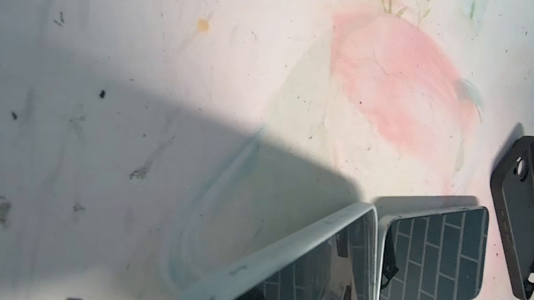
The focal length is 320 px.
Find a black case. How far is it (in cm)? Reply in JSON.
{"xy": [517, 185], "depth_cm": 30.9}
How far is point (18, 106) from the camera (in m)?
0.100
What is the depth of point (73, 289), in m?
0.111
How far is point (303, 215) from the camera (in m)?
0.167
